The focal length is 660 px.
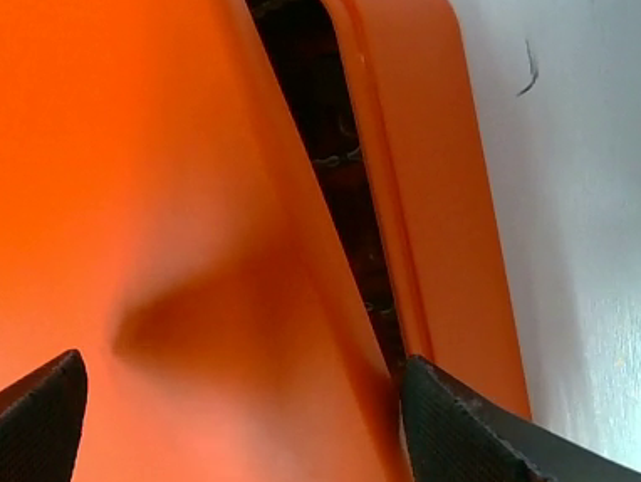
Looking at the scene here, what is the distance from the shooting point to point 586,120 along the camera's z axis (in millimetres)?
185

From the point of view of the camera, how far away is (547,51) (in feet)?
0.613

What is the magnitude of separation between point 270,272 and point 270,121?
1.16 inches

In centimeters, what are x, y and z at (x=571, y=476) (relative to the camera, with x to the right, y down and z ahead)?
(3.2, 3.0, 8.4)

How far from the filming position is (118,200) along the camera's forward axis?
0.137 meters

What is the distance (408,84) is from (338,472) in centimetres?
9.4

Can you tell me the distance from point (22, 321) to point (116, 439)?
0.121 ft

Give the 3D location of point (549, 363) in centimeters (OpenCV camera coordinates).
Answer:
(6.9, 3.7, 20.4)

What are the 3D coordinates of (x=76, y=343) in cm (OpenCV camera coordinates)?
(-5.8, 2.4, 15.1)

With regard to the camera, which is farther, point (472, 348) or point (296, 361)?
point (472, 348)

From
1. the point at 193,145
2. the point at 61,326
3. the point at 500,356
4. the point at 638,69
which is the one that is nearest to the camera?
the point at 193,145

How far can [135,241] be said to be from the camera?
13.9cm

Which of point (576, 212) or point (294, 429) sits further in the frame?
point (576, 212)

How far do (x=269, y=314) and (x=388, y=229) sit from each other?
41 mm

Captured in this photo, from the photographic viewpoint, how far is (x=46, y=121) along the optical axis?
137mm

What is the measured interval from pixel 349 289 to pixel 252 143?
0.115 ft

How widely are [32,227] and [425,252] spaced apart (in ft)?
0.306

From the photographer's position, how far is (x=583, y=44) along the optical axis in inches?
7.15

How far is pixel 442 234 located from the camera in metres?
0.173

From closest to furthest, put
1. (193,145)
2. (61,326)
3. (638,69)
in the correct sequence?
(193,145)
(61,326)
(638,69)

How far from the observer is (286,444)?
5.58 inches

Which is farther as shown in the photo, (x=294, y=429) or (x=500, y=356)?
(x=500, y=356)

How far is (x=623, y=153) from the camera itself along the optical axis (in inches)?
7.13
